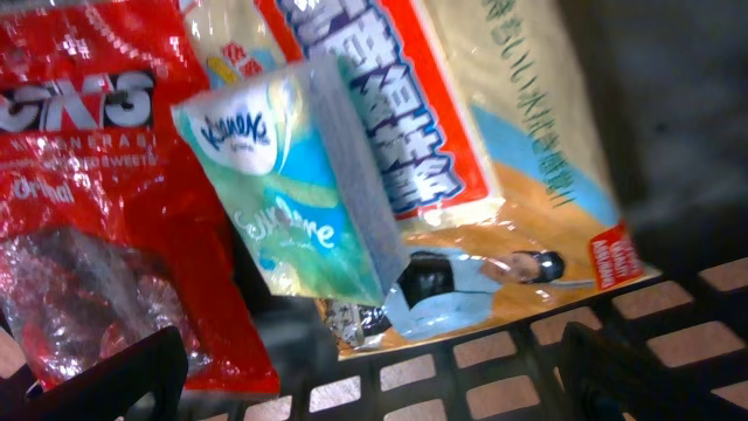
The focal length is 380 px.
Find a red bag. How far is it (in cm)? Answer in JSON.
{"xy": [115, 246], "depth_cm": 14.0}
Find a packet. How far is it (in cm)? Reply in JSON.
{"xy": [271, 130], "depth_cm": 10.1}
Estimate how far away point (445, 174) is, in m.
0.128
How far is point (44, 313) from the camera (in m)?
0.151
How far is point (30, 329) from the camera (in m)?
0.152
